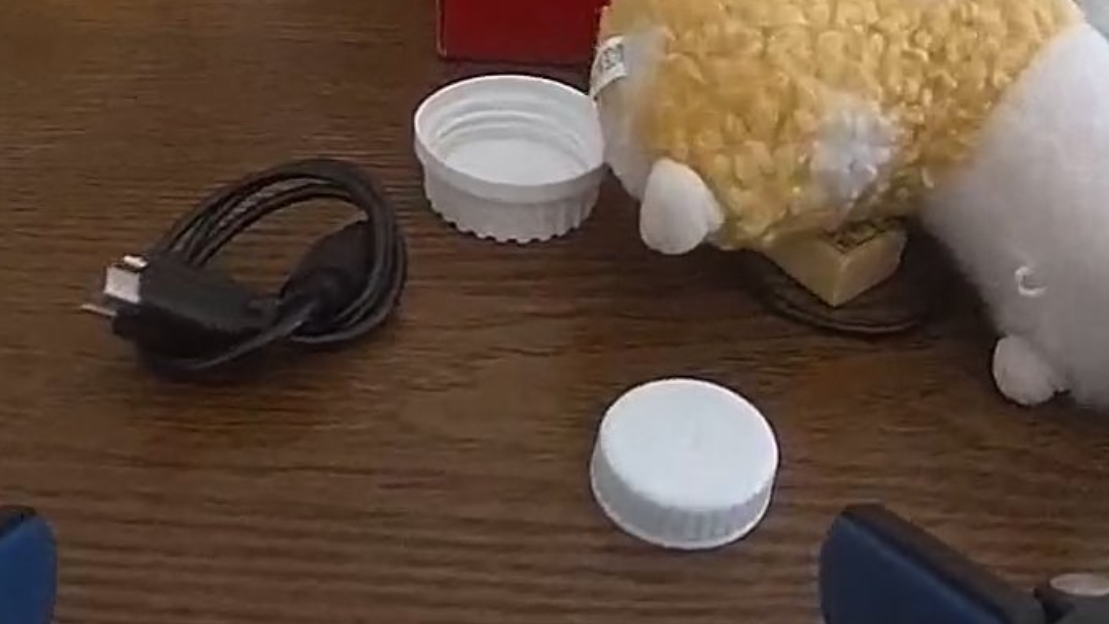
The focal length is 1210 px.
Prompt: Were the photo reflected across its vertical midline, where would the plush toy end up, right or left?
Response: left

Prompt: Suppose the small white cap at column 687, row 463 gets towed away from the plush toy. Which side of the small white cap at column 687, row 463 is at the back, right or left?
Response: right

